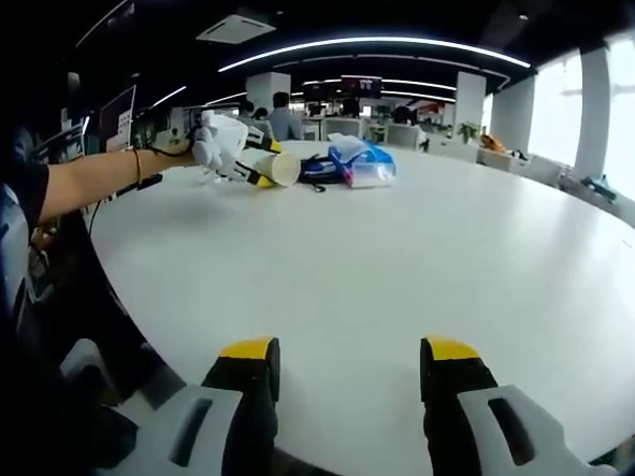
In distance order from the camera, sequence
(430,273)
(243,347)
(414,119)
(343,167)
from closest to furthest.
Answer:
(243,347)
(430,273)
(343,167)
(414,119)

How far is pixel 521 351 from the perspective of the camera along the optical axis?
0.354 feet

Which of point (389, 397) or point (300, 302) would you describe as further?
point (300, 302)

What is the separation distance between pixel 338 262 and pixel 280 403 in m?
0.148

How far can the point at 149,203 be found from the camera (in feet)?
1.395

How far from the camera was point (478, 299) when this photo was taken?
0.168 meters

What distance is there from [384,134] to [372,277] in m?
3.030

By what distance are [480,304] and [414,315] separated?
2.78 inches

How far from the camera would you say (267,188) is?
44.4cm

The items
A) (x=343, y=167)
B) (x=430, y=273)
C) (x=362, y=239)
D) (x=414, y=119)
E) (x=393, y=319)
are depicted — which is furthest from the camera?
(x=414, y=119)

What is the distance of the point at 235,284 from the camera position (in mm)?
202

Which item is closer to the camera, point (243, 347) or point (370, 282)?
point (243, 347)

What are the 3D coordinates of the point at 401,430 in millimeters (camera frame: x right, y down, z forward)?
(43, 107, 86)

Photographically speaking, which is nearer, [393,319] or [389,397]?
[389,397]

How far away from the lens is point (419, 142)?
8.490ft

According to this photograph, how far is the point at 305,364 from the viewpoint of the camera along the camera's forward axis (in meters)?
0.132

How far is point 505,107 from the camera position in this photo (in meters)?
3.472

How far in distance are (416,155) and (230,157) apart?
2.805 feet

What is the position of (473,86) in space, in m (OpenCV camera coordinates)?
(3.941, -4.054, 3.926)

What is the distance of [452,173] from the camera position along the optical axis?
623mm

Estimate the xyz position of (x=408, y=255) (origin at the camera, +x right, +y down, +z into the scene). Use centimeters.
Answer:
(10.0, 1.9, 23.6)

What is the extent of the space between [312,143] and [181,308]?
1105 millimetres

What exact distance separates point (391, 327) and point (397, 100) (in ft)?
21.287
